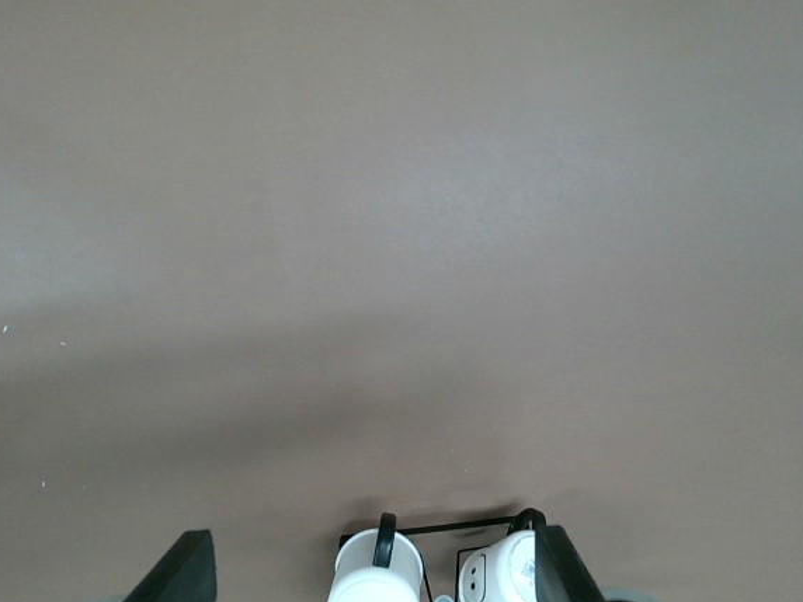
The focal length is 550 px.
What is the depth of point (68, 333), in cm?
60.2
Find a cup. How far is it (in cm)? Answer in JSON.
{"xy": [375, 590], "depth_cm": 49.7}
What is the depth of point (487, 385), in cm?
61.2
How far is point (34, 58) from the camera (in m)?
0.554
